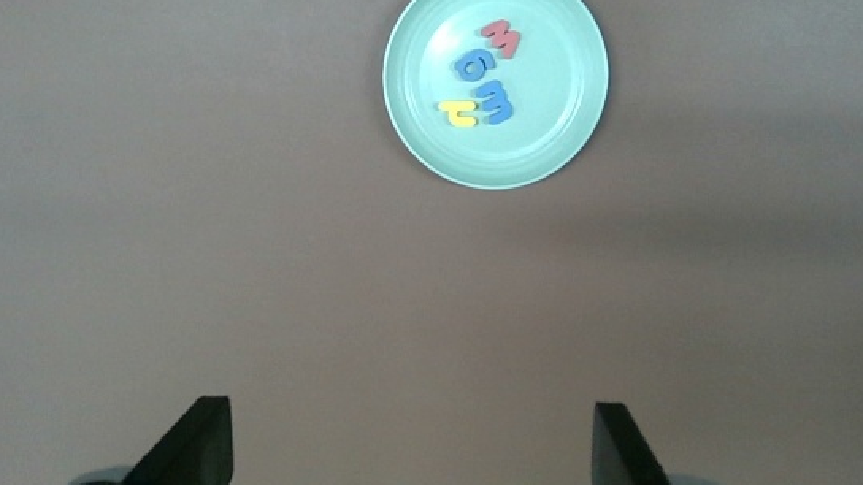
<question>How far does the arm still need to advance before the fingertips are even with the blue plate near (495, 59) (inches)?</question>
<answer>Approx. 16.2 in.</answer>
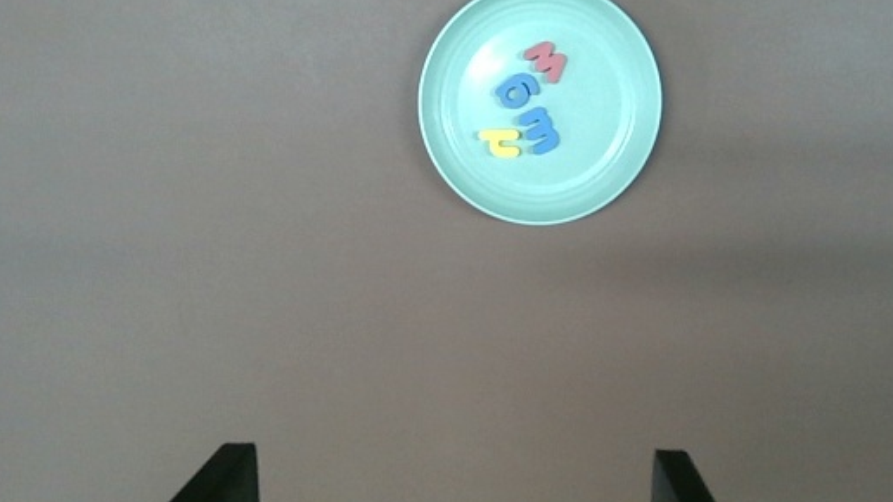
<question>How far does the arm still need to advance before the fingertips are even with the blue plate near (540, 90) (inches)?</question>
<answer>Approx. 16.5 in.</answer>
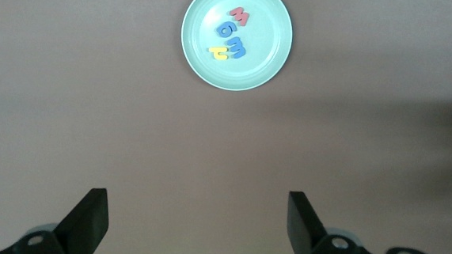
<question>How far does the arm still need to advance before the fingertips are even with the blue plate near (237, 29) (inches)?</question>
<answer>Approx. 16.5 in.</answer>
